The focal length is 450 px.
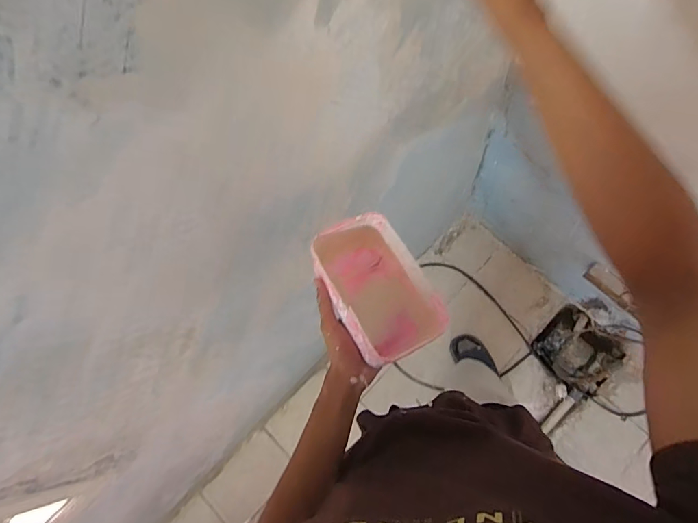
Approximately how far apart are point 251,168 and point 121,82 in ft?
0.696

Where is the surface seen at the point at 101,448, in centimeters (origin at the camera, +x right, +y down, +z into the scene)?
(-42.6, 32.5, 81.6)

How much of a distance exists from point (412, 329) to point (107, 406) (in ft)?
1.583

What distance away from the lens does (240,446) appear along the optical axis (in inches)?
65.16

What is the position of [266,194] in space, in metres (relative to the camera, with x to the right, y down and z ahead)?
(-0.113, -0.093, 0.637)

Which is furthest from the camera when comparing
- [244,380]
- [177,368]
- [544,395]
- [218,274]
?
[544,395]

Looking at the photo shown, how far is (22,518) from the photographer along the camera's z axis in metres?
0.878

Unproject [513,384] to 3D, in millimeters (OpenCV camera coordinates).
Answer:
(584, 433, 1555)

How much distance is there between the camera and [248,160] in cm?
55.1

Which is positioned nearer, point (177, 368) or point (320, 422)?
point (320, 422)

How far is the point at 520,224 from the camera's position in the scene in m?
1.605

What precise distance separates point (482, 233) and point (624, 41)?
39.99 inches

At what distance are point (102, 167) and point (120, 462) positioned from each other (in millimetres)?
769

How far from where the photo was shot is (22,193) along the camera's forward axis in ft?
1.221

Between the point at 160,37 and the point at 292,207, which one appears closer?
the point at 160,37

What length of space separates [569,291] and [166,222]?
148.0cm

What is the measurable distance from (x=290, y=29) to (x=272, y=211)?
0.292 m

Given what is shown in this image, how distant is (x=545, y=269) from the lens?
5.337 feet

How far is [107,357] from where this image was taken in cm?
62.5

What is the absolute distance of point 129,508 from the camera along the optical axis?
47.35 inches

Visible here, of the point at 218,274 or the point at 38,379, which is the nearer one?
the point at 38,379

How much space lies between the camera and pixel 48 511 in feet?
2.962

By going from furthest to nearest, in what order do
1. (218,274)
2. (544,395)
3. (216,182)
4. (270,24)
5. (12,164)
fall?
(544,395) > (218,274) > (216,182) > (270,24) > (12,164)
